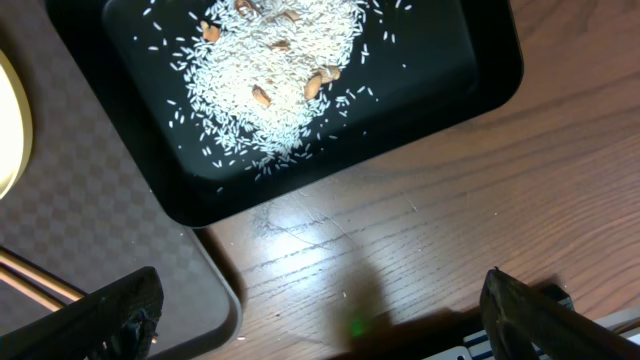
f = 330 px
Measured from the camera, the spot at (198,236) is 29.1 cm away.
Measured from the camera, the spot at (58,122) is 26.1 cm away.
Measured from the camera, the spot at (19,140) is 25.7 cm away.
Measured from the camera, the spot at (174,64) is 24.9 cm away.
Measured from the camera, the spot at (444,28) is 24.3 cm away.
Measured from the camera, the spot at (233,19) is 23.9 cm away.
